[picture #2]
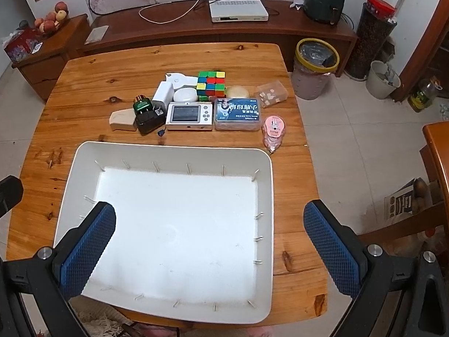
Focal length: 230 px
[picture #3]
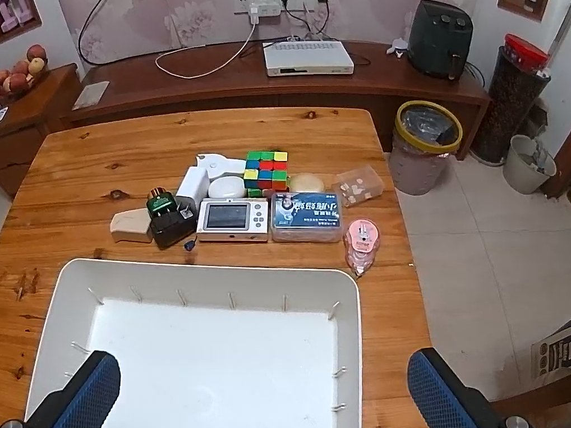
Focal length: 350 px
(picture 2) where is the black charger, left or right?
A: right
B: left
B
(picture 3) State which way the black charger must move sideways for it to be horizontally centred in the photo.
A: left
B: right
B
